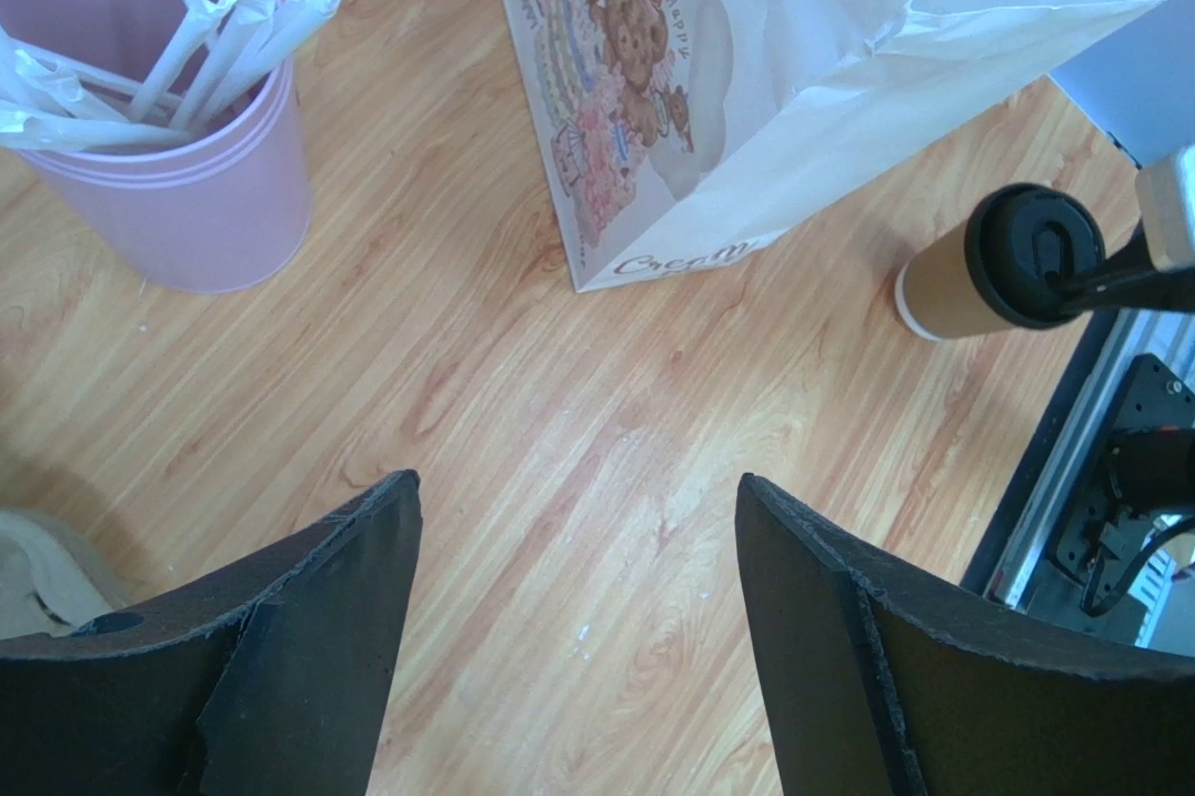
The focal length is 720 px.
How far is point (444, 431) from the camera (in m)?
0.409
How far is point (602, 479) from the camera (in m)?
0.433
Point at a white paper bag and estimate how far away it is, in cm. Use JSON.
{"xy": [725, 106], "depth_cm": 26.5}
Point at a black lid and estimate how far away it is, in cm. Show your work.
Location: (1031, 237)
Edge pixels: (999, 313), (1061, 193)
Span in the image = sqrt((1061 - 999)**2 + (313 - 193)**2) = 135 px
Real span ~ 8.0 cm
Depth = focal length * real span / span in the image = 720 * 8.0 / 135 = 42.7 cm
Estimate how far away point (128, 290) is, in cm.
36.9
